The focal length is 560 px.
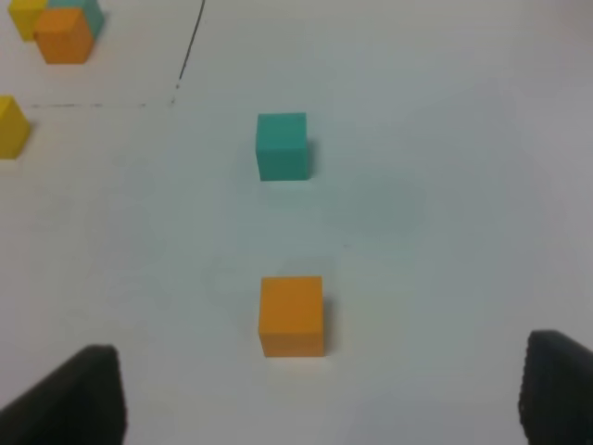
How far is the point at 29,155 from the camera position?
1.669 ft

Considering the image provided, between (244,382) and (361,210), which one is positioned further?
(361,210)

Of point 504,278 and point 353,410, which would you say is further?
point 504,278

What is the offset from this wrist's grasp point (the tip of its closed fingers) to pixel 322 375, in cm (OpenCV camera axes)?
(1.4, 6.6, 24.3)

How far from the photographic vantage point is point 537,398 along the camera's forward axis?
4.42 inches

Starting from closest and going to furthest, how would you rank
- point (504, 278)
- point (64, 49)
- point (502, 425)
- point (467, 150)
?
point (502, 425), point (504, 278), point (467, 150), point (64, 49)

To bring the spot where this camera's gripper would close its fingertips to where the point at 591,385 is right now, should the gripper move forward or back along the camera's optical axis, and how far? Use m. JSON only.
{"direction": "back", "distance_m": 0.025}

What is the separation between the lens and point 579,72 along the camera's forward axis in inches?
21.25

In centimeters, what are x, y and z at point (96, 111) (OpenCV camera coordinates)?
(-19.0, -11.0, 54.2)

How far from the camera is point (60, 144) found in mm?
516

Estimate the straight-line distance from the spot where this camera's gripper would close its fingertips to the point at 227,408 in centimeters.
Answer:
25.2

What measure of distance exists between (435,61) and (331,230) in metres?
0.238

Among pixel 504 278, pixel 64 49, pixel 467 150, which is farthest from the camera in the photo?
pixel 64 49

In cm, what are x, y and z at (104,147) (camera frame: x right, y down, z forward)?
(-17.3, -7.1, 51.0)

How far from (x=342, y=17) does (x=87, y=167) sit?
32.2 centimetres

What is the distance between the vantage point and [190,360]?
37.5 cm

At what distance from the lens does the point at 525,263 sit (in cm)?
40.8

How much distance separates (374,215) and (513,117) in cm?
17.2

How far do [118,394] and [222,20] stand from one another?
57.9cm

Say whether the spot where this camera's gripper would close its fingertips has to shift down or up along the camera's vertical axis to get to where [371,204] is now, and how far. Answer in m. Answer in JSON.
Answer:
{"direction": "up", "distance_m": 0.048}

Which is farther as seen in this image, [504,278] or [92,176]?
[92,176]

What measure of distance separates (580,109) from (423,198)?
182 millimetres

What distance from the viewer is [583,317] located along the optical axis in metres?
0.379

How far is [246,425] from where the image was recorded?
1.133ft

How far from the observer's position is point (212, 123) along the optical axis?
52.3cm

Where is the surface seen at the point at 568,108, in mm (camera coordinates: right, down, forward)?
(247, -107, 509)

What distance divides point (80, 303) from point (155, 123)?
0.195 meters
